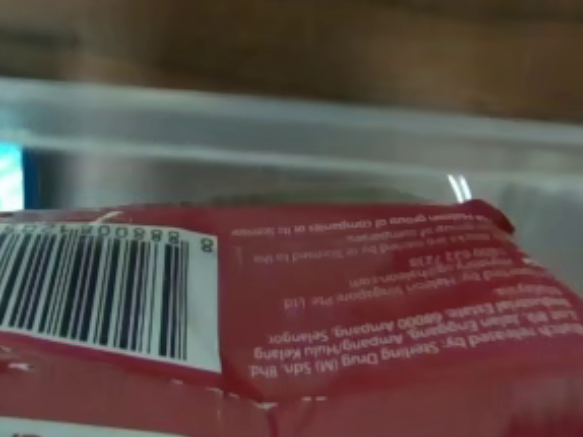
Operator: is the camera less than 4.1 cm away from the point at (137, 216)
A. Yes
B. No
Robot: B. No
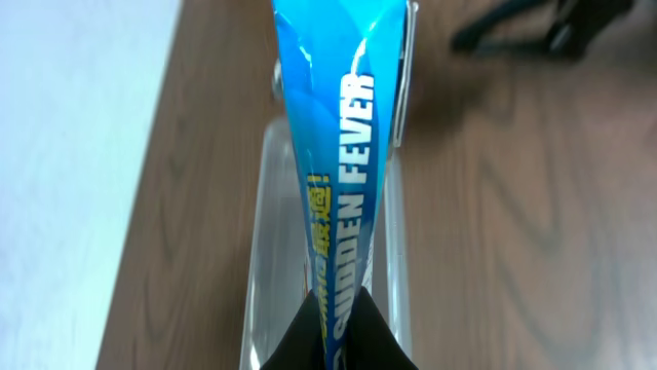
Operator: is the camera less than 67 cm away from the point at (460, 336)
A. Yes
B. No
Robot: A. Yes
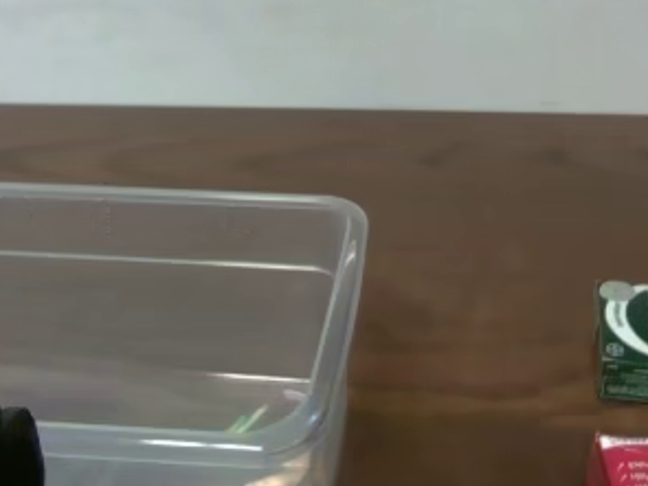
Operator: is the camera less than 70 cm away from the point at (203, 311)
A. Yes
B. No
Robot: A. Yes
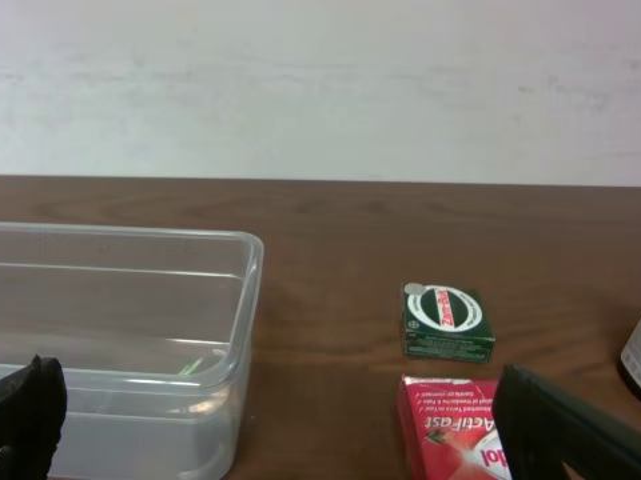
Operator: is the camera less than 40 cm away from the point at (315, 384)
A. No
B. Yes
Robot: B. Yes
